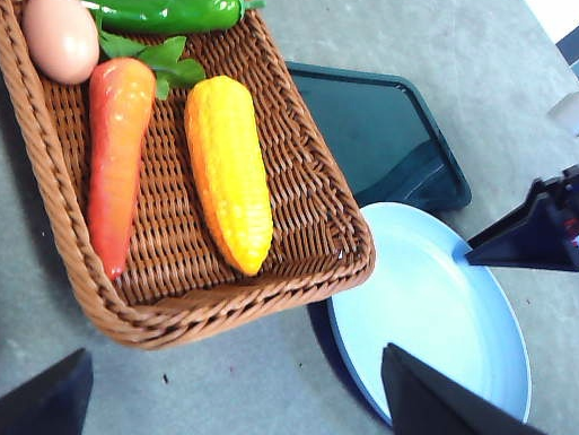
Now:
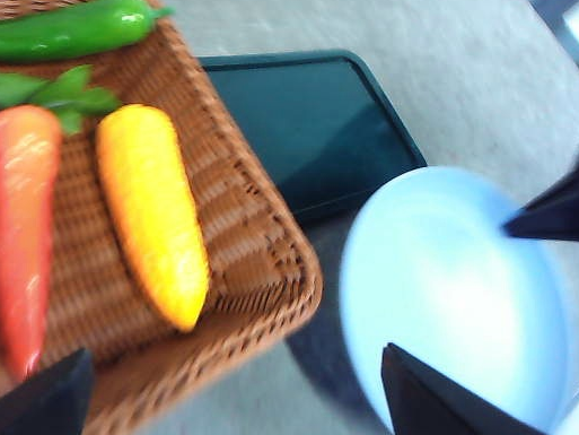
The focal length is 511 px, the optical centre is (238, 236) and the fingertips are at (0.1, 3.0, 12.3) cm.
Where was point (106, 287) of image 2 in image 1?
[182, 230]
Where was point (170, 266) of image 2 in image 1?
[242, 214]
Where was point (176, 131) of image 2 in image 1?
[255, 107]
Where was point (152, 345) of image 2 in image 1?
[216, 286]
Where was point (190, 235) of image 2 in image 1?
[260, 193]
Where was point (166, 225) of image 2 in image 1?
[241, 180]
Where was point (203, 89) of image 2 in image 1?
[281, 75]
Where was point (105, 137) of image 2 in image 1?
[194, 100]
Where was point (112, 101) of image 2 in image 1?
[201, 73]
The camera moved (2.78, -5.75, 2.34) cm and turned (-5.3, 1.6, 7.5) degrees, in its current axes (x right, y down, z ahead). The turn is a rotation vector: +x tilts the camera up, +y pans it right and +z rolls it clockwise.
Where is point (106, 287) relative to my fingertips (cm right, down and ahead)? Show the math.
In image 1: (182, 230)
Lens distortion: small
With the camera's turn undone = (182, 230) rotated by (5.3, -1.6, -7.5) degrees = (164, 191)
Disparity in y = 191 - 287 = -96 px
Pixels from centre = 191 - 236 = -45 px
Depth = (focal length * move down - pixels from centre * move ahead) / disparity = (511 * (-5.75) - (-45) * 2.34) / (-96) = (-2938.25 - (-105.3)) / (-96) = -2832.95 / (-96) = 29.5 cm
Right of the camera = (x - centre x) * depth / focal length = (106 - 238) * 29.5 / 511 = -7.6 cm
Down from the camera = (y - centre y) * depth / focal length = (287 - 236) * 29.5 / 511 = 2.9 cm
From the fingertips = (right, down, depth) - fingertips = (-7.6, 2.9, 29.5) - (0.1, 3.0, 12.3) = (-7.7, -0.1, 17.2) cm
Between the fingers? no
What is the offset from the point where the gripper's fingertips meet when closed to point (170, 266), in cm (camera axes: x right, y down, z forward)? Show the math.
In image 1: (242, 214)
Lens distortion: small
With the camera's turn undone = (242, 214) rotated by (5.3, -1.6, -7.5) degrees = (222, 167)
Disparity in y = 167 - 266 = -99 px
Pixels from centre = 167 - 236 = -69 px
Depth = (focal length * move down - pixels from centre * move ahead) / disparity = (511 * (-5.75) - (-69) * 2.34) / (-99) = (-2938.25 - (-161.46)) / (-99) = -2776.79 / (-99) = 28.0 cm
Right of the camera = (x - centre x) * depth / focal length = (170 - 238) * 28.0 / 511 = -3.7 cm
Down from the camera = (y - centre y) * depth / focal length = (266 - 236) * 28.0 / 511 = 1.6 cm
From the fingertips = (right, down, depth) - fingertips = (-3.7, 1.6, 28.0) - (0.1, 3.0, 12.3) = (-3.8, -1.4, 15.7) cm
Between the fingers? no
